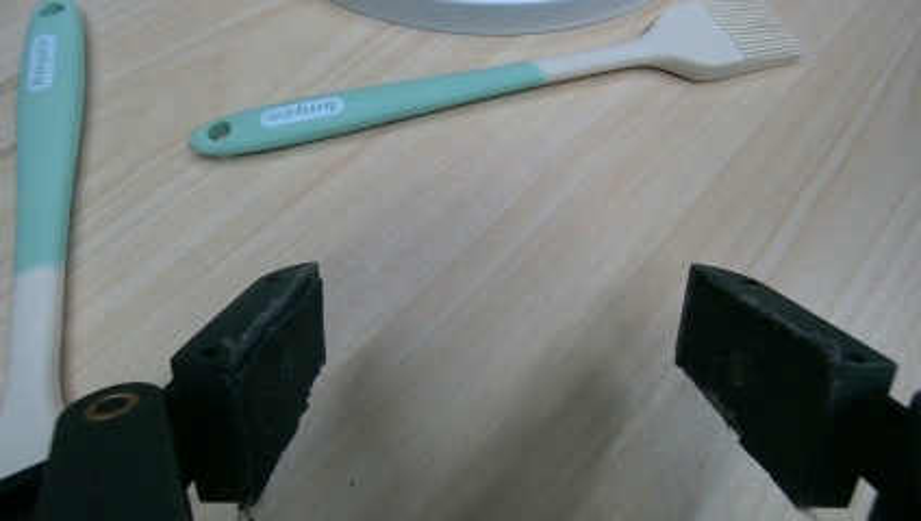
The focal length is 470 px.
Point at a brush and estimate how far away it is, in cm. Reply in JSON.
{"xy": [478, 83], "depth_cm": 14.7}
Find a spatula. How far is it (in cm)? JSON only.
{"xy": [40, 163], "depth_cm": 12.9}
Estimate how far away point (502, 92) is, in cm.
15.0
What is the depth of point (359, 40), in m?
0.162
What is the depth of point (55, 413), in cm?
10.6
